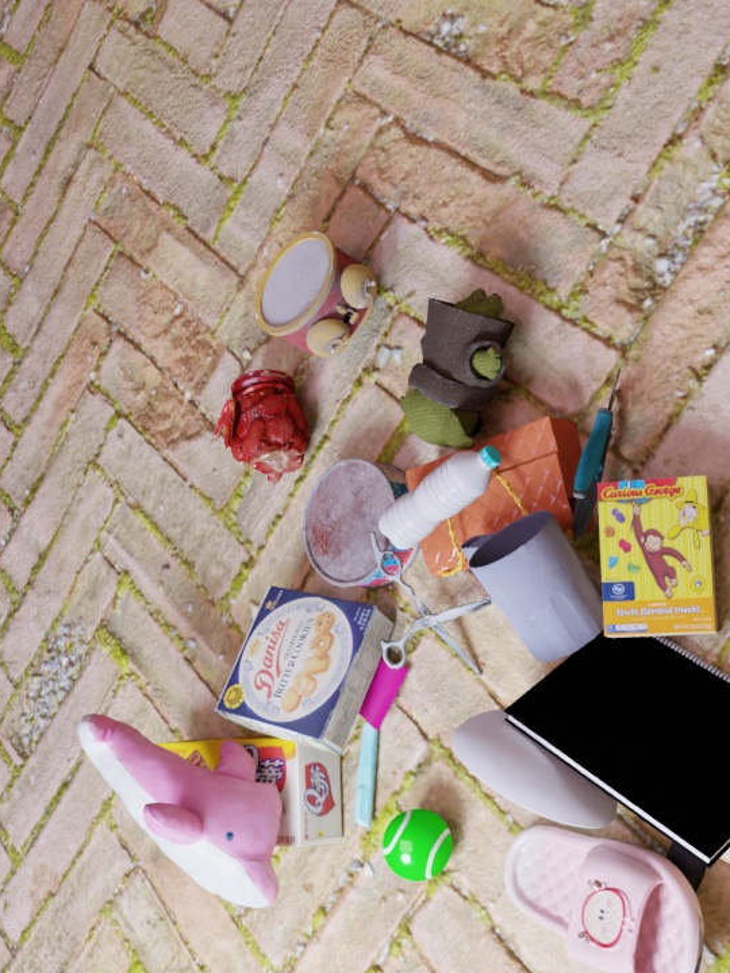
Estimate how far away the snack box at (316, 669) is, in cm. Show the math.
Endpoints: (333, 598), (276, 737)
Real size: about 15.1 cm
Apparent size = sqrt((333 - 276)^2 + (737 - 598)^2) = 150 px
Focal length: about 1240 px
Distance = focal length * real size / apparent size = 1240 * 15.1 / 150 = 124.8 cm
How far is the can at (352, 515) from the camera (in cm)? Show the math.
Endpoints: (359, 459), (359, 586)
Real size: about 13.0 cm
Apparent size = 586 - 459 = 127 px
Distance = focal length * real size / apparent size = 1240 * 13.0 / 127 = 126.9 cm
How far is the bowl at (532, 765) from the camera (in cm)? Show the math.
Endpoints: (461, 723), (596, 830)
Real size: about 14.3 cm
Apparent size = sqrt((596 - 461)^2 + (830 - 723)^2) = 172 px
Distance = focal length * real size / apparent size = 1240 * 14.3 / 172 = 103.1 cm
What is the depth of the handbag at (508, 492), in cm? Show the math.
Endpoints: (408, 486), (574, 423)
Real size: about 16.4 cm
Apparent size = sqrt((574 - 408)^2 + (486 - 423)^2) = 178 px
Distance = focal length * real size / apparent size = 1240 * 16.4 / 178 = 114.2 cm
